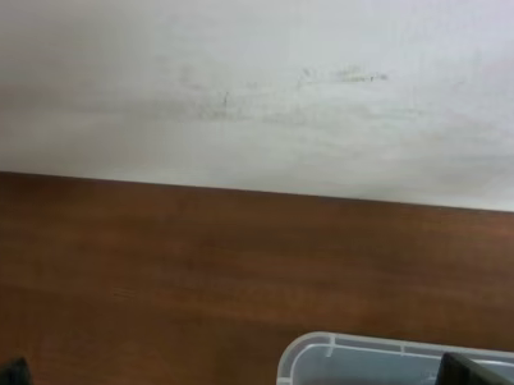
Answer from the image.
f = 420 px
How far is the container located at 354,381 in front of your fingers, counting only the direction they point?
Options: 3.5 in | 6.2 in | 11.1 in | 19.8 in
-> 6.2 in
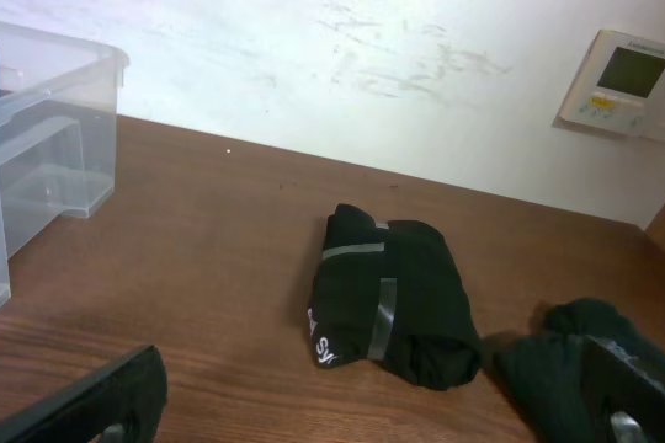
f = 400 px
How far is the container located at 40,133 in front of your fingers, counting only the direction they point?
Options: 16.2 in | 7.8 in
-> 7.8 in
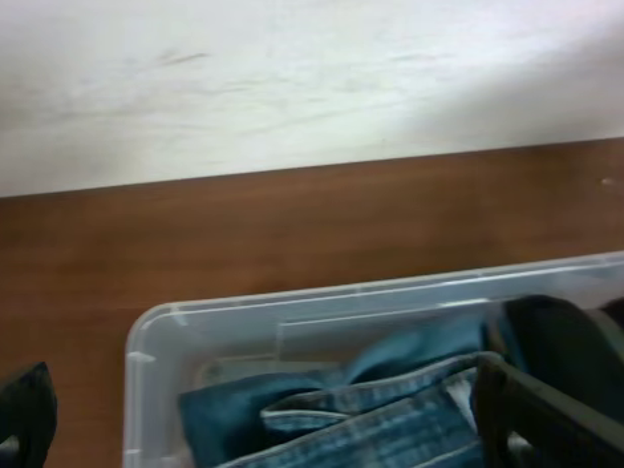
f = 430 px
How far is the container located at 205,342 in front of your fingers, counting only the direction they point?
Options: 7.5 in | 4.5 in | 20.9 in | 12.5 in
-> 7.5 in
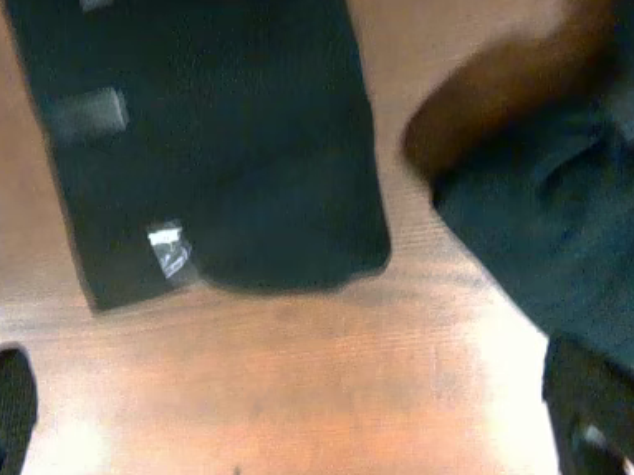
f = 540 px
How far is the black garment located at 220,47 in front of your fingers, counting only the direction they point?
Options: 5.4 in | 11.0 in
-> 5.4 in
